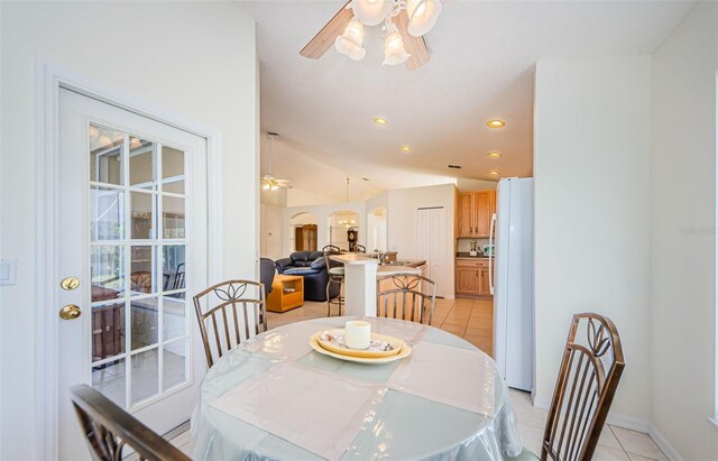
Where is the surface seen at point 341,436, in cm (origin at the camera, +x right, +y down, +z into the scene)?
(-4, 51, 72)

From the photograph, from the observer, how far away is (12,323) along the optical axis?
1.18 meters

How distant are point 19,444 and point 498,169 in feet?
19.7

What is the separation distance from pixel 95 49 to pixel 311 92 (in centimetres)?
186

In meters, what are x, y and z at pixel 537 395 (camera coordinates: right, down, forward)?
(1.34, 1.24, 2.19)

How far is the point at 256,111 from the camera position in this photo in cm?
239

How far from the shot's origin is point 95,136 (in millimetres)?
1509

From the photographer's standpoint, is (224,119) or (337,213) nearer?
(224,119)

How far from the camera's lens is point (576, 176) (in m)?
2.09

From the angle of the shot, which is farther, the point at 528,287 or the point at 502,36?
the point at 528,287

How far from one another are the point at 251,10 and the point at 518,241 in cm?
275

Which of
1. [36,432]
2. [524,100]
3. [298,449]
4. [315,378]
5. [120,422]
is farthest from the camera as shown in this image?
[524,100]

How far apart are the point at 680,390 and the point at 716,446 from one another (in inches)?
12.2

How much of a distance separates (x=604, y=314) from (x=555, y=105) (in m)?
1.52

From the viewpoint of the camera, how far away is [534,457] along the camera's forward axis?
1047 millimetres

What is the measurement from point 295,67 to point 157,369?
256 cm

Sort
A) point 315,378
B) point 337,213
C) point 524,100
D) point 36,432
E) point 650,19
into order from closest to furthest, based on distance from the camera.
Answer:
point 315,378 < point 36,432 < point 650,19 < point 524,100 < point 337,213

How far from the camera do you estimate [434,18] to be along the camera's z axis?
4.00ft

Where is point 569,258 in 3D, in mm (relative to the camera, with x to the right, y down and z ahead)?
(1519, 203, 2105)

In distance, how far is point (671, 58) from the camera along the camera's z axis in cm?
173

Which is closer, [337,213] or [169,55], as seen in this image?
[169,55]

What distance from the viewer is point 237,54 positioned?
85.0 inches

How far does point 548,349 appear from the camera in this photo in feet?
7.07
